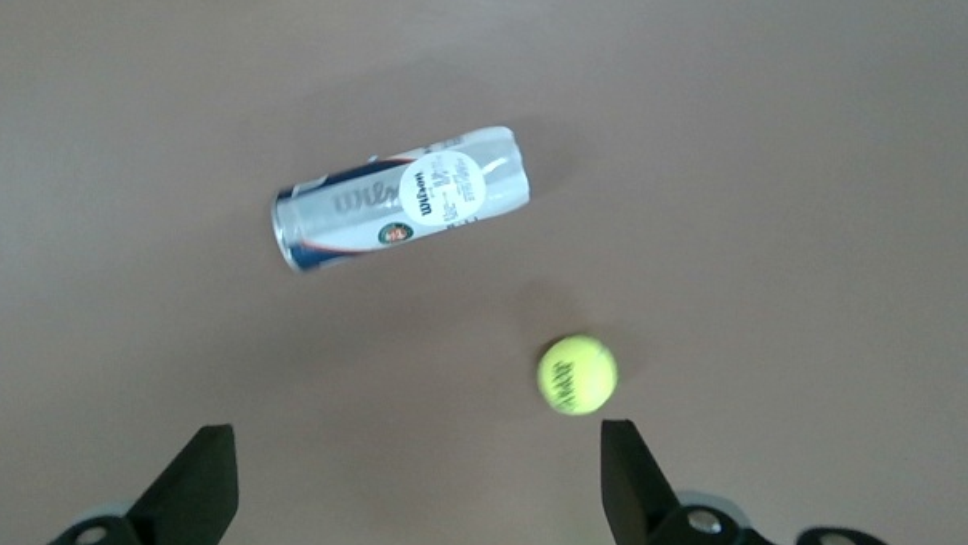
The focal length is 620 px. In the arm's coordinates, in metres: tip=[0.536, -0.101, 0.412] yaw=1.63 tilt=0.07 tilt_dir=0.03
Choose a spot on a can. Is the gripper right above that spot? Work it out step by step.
Can: at (462, 180)
Going straight down, the gripper lands at: (443, 201)
Offset right in the picture: about 0.016 m
Offset up in the picture: about 0.016 m
Picture right, in the arm's axes = (cos(yaw), sin(yaw)) = (cos(1.63), sin(1.63)) = (-0.059, 0.998)
Picture up, in the arm's axes = (-sin(yaw), cos(yaw)) = (-0.998, -0.059)
Move = offset right * picture right + offset up * picture up = 0.016 * (-0.059, 0.998) + 0.016 * (-0.998, -0.059) = (-0.017, 0.015) m
Goal = tip + move = (0.536, -0.101) + (-0.017, 0.015) = (0.519, -0.086) m
Distance to move = sqrt((-0.017)^2 + 0.015^2) = 0.023 m
Lined up (within 0.02 m)? 0.023 >= 0.02, so no
